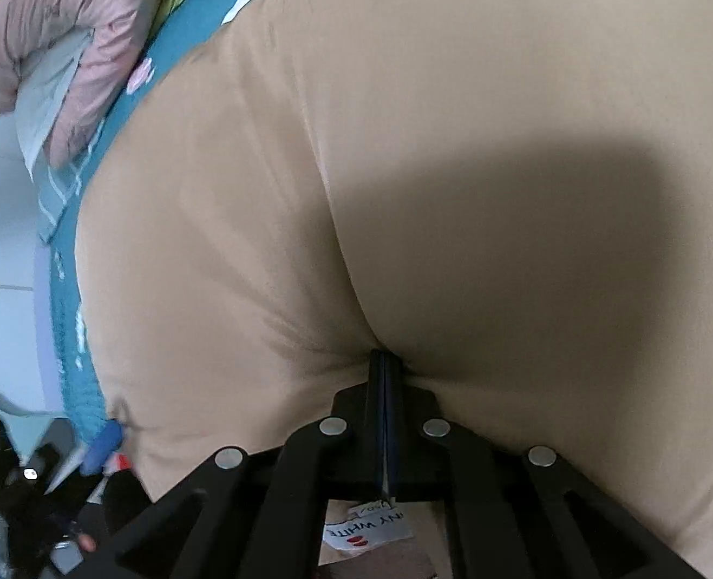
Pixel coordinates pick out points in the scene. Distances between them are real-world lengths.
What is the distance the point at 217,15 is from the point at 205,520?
45.2cm

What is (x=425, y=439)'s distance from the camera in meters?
0.075

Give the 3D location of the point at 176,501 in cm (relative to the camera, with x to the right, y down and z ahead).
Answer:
(-4.0, 4.6, 5.4)

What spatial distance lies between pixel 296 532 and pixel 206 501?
0.073 ft

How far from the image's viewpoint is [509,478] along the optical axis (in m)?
0.063

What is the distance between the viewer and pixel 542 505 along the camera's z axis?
5.1 centimetres

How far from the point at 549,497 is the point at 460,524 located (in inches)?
0.84

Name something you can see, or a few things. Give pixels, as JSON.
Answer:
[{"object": "beige garment", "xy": [437, 116]}, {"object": "white label", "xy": [366, 527]}]

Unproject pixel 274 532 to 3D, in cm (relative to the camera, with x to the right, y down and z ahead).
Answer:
(-1.6, 4.5, 4.9)

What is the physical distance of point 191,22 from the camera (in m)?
0.305

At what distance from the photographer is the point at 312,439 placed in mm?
75

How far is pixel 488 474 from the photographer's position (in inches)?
2.37

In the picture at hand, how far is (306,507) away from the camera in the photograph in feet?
0.180

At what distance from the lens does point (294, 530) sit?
0.049m

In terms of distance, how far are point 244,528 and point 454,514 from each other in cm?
4.4
